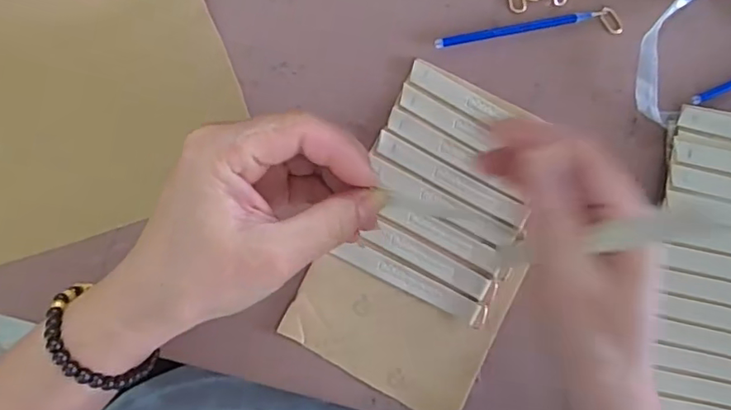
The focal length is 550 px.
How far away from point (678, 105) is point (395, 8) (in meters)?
0.19

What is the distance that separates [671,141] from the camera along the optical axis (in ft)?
1.08

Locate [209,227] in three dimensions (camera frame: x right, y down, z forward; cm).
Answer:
(-6.0, 0.8, 22.2)

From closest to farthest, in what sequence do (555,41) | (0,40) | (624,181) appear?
1. (624,181)
2. (0,40)
3. (555,41)

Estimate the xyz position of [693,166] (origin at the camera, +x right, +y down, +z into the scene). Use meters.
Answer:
(0.200, -0.023, 0.322)

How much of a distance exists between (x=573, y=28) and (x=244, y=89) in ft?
0.67

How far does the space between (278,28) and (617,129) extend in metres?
0.22

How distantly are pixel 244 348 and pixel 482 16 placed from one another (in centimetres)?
24.1

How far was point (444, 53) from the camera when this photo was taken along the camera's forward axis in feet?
1.05

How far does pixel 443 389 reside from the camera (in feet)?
1.10

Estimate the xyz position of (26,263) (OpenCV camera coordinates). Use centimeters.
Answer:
(-18.0, 3.1, 31.3)

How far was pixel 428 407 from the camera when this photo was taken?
1.105ft

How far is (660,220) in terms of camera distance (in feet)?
1.08

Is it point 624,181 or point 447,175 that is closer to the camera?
point 624,181

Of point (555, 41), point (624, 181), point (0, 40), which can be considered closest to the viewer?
point (624, 181)

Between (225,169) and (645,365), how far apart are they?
0.19 meters

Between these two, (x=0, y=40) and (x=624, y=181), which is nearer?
(x=624, y=181)

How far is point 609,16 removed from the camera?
1.078ft

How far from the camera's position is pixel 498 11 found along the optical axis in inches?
12.77

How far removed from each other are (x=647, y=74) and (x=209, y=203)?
0.872ft

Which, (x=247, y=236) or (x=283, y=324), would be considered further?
(x=283, y=324)

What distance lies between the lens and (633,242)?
220mm

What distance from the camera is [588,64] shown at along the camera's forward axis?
1.091 ft
